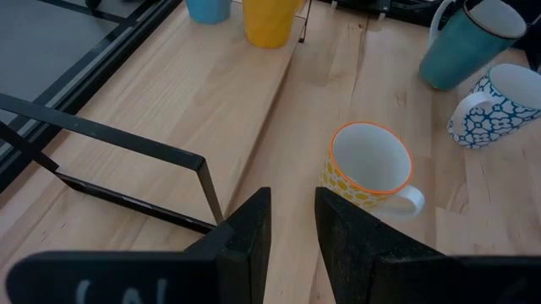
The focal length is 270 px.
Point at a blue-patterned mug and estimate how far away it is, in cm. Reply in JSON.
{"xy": [500, 106], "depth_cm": 34.6}
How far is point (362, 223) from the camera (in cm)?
7.4
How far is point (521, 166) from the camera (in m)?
0.413
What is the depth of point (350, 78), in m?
0.490
